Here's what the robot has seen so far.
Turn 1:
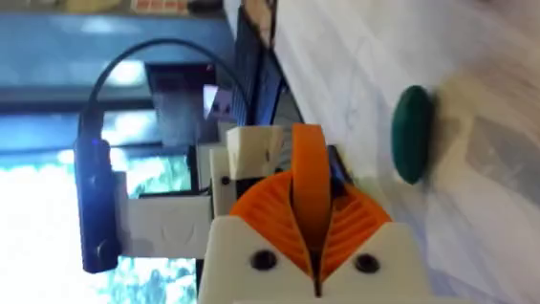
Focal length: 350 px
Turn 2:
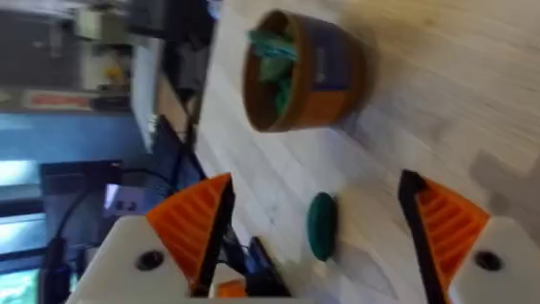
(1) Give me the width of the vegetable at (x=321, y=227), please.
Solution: 3.8 cm
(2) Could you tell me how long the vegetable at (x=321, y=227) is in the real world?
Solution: 8.7 cm
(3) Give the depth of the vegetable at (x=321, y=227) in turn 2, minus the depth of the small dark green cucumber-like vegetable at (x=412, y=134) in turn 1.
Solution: 13.1 cm
